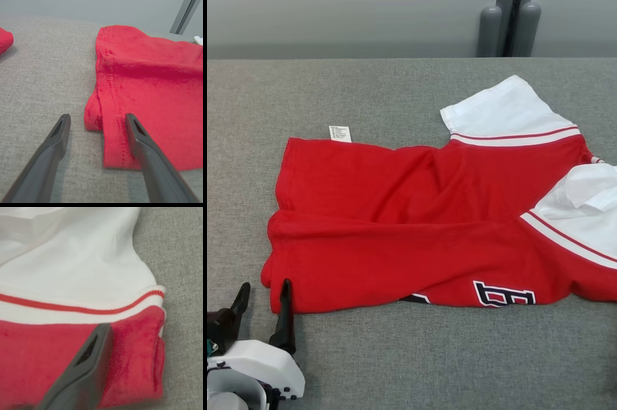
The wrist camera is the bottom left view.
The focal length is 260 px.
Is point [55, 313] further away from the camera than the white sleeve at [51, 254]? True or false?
false

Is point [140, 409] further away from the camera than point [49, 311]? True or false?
false

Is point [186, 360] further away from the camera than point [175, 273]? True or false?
false

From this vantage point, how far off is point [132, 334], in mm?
105 mm

